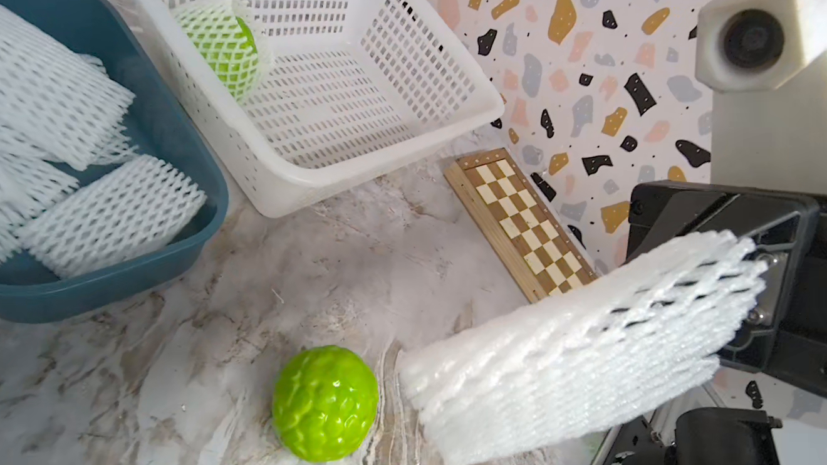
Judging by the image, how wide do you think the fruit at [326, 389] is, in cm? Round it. Maybe 7 cm.
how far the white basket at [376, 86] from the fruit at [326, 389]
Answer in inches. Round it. 17 in
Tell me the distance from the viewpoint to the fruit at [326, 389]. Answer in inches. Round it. Maybe 11 in.
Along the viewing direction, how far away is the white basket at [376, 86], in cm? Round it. Roughly 57 cm from the viewpoint.
